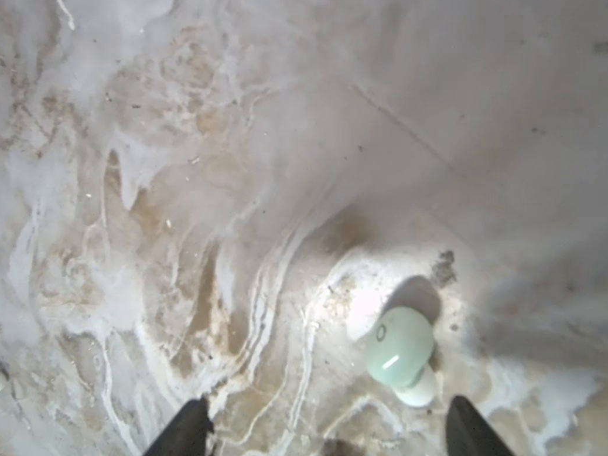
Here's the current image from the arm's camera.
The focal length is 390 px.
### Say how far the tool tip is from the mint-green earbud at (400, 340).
27 mm.

